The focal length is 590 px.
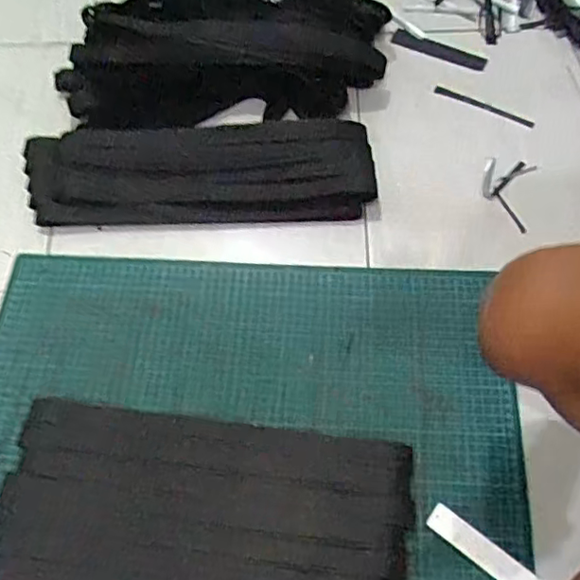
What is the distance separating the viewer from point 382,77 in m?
0.78

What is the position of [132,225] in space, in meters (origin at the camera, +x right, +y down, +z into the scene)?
(-0.196, -0.081, 0.744)

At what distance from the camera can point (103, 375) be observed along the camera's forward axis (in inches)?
26.11

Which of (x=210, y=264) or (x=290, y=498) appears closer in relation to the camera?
(x=290, y=498)

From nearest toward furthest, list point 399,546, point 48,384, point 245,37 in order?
point 399,546 < point 48,384 < point 245,37

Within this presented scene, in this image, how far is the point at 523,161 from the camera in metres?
0.75

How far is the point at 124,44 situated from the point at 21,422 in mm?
497

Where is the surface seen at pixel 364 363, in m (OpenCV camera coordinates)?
(0.084, 0.082, 0.666)

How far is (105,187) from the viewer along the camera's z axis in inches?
28.87

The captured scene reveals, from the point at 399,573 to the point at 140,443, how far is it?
0.932ft

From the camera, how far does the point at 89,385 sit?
66.0cm

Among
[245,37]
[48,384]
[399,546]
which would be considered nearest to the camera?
[399,546]

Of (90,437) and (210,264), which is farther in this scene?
(210,264)

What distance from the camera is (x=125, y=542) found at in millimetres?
592

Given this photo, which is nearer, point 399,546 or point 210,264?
point 399,546

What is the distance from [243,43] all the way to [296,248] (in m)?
0.27

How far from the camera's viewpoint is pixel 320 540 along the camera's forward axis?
59.0 centimetres

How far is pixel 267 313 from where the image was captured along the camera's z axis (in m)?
0.69

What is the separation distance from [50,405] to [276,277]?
0.28 meters

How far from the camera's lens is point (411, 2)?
2.741ft

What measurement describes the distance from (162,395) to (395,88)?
498mm

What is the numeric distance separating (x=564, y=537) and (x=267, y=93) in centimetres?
63.2

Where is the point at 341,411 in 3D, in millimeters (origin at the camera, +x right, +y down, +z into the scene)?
(55, 129, 645)
